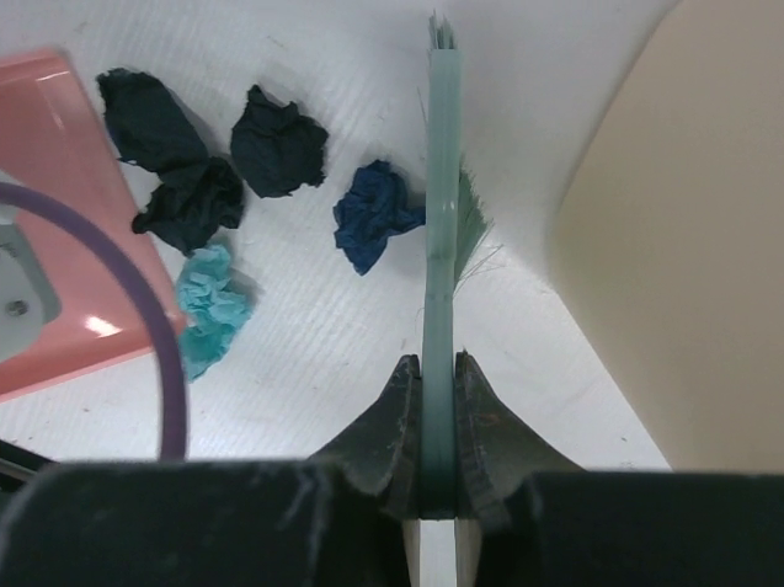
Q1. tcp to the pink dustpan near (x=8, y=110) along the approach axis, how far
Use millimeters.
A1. 142 millimeters

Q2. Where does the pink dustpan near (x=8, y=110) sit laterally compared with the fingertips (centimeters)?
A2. left: 20.2 centimeters

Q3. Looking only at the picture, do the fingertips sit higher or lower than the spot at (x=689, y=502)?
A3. higher

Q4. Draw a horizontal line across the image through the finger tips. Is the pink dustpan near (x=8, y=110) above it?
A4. yes

